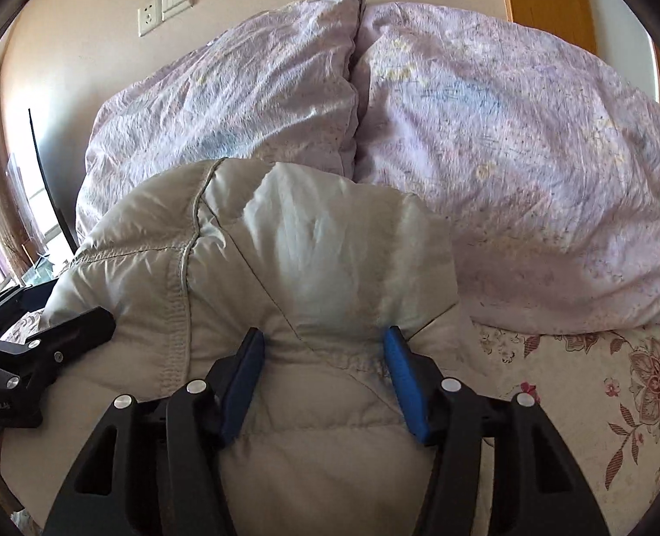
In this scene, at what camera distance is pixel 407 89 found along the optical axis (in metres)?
0.201

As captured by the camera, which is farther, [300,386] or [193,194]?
[193,194]

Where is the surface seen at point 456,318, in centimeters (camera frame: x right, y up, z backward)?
(6.3, -2.5, -12.1)

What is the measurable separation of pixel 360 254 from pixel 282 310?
0.042 m

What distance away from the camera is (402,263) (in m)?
0.116

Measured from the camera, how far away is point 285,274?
0.116 metres

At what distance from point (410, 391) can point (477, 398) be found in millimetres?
23

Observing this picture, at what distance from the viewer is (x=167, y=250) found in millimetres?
117

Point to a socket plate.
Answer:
(153,15)

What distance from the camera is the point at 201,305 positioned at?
111 mm

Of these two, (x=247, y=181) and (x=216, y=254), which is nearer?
(x=216, y=254)

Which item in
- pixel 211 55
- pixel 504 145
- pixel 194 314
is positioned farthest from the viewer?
pixel 211 55

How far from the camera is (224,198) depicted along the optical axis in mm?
134

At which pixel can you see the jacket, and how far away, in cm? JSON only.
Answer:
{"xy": [305, 255], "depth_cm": 11.4}

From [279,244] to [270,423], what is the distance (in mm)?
78

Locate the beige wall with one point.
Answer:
(88, 51)

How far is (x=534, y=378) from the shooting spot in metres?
0.159

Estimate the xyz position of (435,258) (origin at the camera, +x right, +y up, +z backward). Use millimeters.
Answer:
(52, 5, -123)

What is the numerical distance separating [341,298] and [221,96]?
276 mm

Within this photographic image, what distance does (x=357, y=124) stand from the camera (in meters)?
0.239
